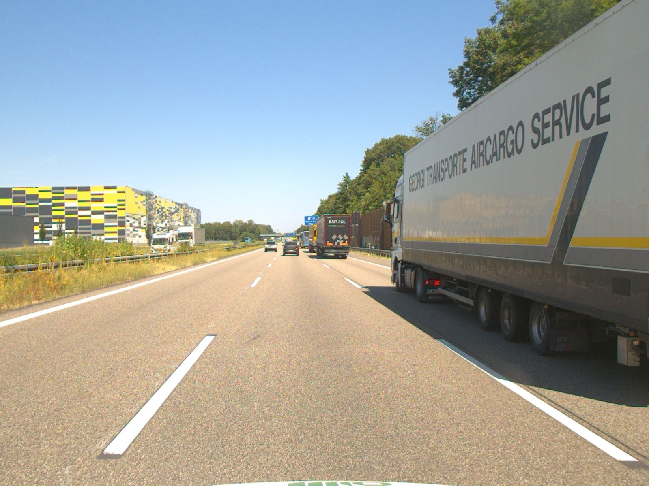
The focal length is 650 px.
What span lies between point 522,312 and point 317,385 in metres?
4.93

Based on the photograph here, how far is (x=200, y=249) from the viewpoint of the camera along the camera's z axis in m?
51.9

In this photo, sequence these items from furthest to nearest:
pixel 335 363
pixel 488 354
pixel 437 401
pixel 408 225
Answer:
pixel 408 225, pixel 488 354, pixel 335 363, pixel 437 401

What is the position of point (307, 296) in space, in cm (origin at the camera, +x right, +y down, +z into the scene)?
(-47, 142, 1828)

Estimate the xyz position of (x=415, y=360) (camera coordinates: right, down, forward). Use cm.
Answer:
(116, 143, 838)

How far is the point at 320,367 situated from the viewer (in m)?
7.83

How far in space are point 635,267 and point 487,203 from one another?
496 centimetres

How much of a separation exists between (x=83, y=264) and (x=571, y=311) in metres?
20.2

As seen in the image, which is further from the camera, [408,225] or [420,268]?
[408,225]

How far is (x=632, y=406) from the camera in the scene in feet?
20.5

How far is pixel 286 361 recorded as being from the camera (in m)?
8.37

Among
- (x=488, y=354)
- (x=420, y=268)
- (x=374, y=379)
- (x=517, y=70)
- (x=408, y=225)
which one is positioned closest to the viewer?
(x=374, y=379)

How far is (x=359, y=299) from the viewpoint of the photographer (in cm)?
1739

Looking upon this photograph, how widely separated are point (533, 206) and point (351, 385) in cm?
415

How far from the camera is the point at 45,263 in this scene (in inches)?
802

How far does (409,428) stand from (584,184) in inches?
158

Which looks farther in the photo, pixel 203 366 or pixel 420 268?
pixel 420 268

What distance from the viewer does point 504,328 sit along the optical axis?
1088 cm

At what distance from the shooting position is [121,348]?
9175 mm

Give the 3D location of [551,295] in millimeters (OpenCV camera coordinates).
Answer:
(3000, 660, 8759)

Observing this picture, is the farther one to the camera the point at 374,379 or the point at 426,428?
the point at 374,379

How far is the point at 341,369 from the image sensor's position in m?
7.79

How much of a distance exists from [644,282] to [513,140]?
4.19 metres
